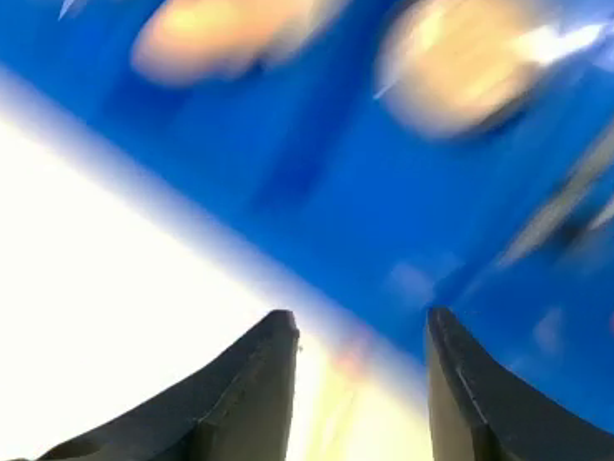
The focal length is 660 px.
Input: How far away from the viewer does point [268, 182] sit, in millimetres? Digits only.
Output: 250
Input: What is the distance between the camera and point [193, 400], in millimetres? Digits only.
Output: 94
Input: What's the depth to point [228, 175], in millimetres? Digits only.
Output: 249
Input: From point [268, 182], how far is point [193, 400], in millimetres? Digits only.
Output: 162
Input: which is deeper point [87, 317] or point [428, 40]
Output: point [87, 317]
Input: From this vantage point, how far off is point [170, 305], in millimetres? Digits only.
Output: 369
Input: Measure the straight-line distance from point [170, 305] to point [351, 400]. Give it in millimetres. Digits only.
Output: 114
